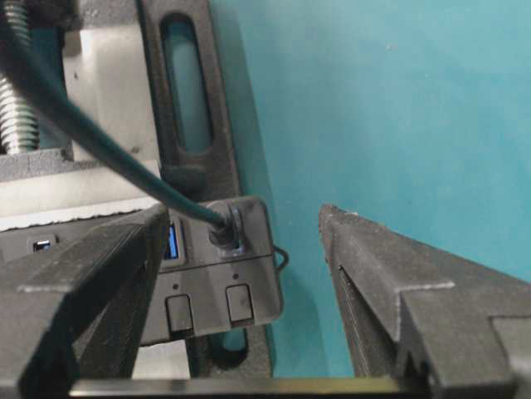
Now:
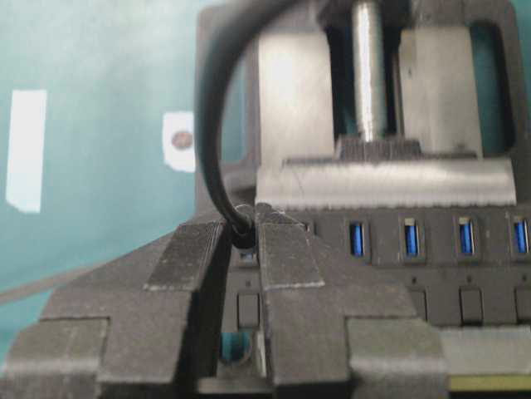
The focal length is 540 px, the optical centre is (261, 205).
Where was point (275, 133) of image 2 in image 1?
out of view
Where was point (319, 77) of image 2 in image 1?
out of view
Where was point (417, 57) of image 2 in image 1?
[84, 59]
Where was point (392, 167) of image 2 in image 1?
[24, 183]
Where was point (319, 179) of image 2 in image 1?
out of view
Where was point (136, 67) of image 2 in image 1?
out of view
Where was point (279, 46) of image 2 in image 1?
out of view
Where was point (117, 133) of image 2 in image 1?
out of view
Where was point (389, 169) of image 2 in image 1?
[21, 186]
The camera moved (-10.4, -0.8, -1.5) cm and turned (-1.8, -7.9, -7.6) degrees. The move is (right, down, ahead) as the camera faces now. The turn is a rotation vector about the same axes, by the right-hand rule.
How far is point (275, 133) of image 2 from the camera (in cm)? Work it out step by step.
In image 1: out of view, so can't triangulate
Estimated depth ≈ 23.9 cm
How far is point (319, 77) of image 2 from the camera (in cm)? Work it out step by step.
In image 1: out of view, so can't triangulate
Estimated depth ≈ 24.3 cm
